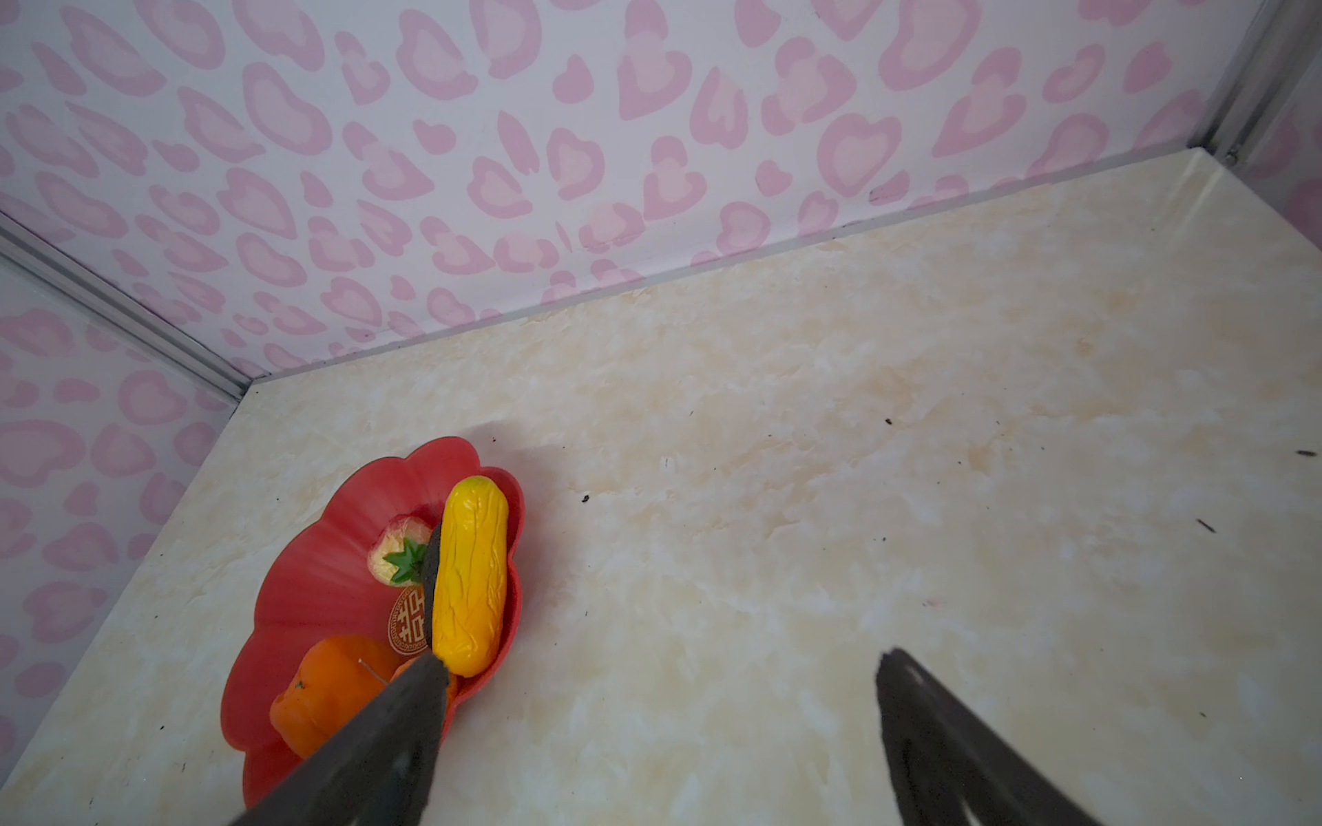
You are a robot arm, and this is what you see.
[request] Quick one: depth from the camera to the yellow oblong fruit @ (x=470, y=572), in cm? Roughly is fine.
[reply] It's roughly 31 centimetres from the lens.
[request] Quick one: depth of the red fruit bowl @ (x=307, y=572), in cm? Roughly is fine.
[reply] It's roughly 40 centimetres from the lens.
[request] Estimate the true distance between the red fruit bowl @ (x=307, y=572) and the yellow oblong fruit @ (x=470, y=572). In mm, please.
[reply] Roughly 203 millimetres.
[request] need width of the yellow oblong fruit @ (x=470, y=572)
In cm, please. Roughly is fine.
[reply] 5 centimetres
